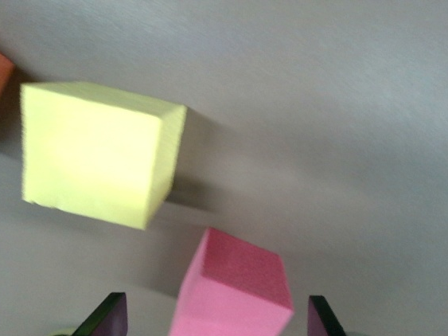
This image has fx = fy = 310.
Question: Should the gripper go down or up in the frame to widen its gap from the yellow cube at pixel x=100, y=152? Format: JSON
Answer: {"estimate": "down"}

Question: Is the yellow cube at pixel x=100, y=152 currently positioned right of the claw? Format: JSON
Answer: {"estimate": false}

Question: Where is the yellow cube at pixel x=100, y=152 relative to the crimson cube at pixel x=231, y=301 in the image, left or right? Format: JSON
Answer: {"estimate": "left"}

